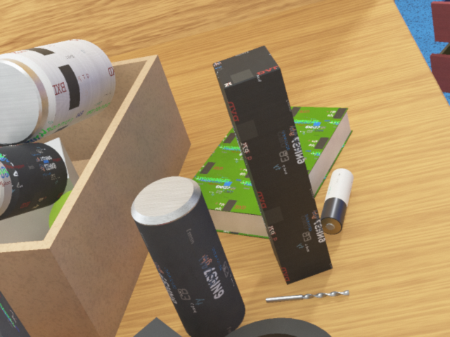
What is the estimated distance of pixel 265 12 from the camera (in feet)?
3.407

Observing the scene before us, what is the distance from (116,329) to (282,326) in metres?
0.174

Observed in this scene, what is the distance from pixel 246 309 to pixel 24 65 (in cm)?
29.1

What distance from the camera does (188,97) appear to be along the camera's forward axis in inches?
35.32

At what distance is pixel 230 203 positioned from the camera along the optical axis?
63.6 centimetres

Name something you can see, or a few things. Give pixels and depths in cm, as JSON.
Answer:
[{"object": "can", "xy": [189, 256], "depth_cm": 49.0}]

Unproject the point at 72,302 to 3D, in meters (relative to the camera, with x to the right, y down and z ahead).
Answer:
(-0.120, 0.106, 0.536)

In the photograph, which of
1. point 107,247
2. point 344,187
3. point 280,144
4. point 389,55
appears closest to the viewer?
point 280,144

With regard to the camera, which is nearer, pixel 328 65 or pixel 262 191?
pixel 262 191

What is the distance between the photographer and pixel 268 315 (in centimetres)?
55.1

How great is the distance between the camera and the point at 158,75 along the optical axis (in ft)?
2.391

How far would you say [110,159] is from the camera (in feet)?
1.986

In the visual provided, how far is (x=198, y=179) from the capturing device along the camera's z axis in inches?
26.87

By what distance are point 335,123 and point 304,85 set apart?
0.507 ft

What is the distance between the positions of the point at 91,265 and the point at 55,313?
4.7 centimetres

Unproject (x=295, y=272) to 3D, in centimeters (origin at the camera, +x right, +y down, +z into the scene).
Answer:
(5.9, 8.6, 56.6)

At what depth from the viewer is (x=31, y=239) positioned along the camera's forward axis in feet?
2.343

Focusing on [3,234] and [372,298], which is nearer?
[372,298]
